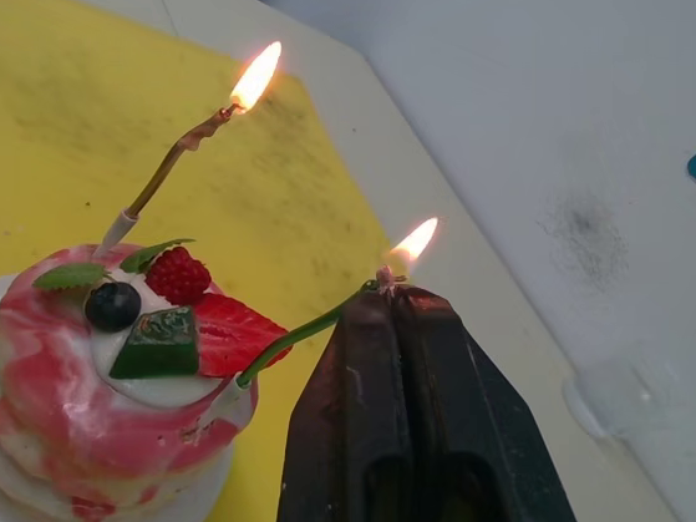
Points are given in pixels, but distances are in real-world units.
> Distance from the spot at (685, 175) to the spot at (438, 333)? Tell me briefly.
Straight line: 0.579 m.
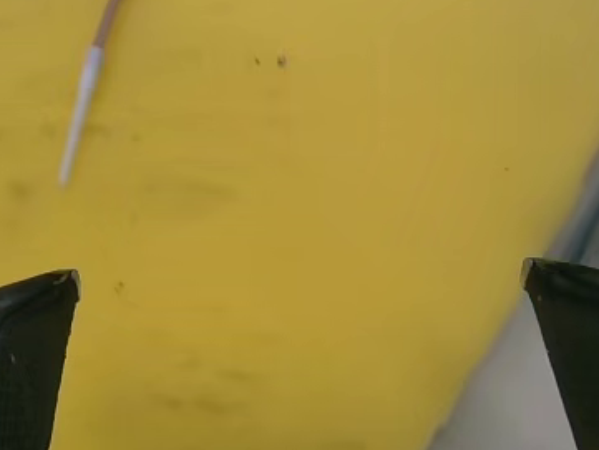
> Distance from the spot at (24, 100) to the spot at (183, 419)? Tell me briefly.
Straight line: 0.098 m.
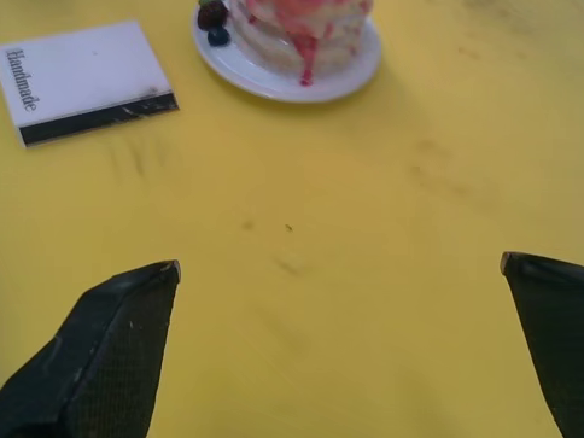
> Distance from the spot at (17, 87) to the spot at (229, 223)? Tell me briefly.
Straight line: 0.140 m.
